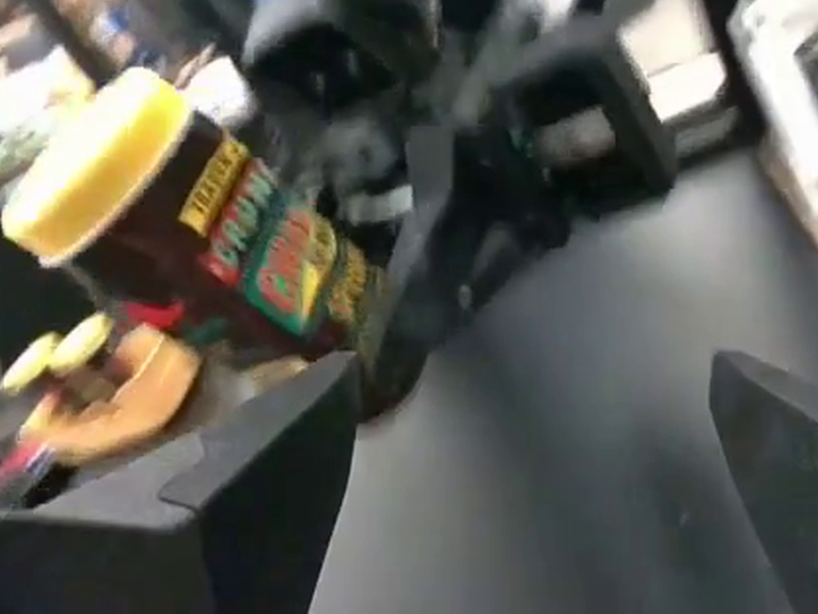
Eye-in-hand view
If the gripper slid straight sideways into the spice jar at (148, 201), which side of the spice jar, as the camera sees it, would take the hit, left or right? right
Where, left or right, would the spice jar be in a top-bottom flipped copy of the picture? left
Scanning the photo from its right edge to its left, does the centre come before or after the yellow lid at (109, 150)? before
